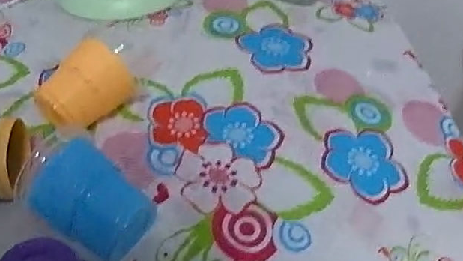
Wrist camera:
Picture-wise, does getting the orange cup at (x=86, y=83) to the blue cup at (x=92, y=201) require moving it down or up?
Answer: Down
With the gripper fingers opening to 3.9 cm, is the orange cup at (x=86, y=83) too wide to fit between them?
Answer: Yes
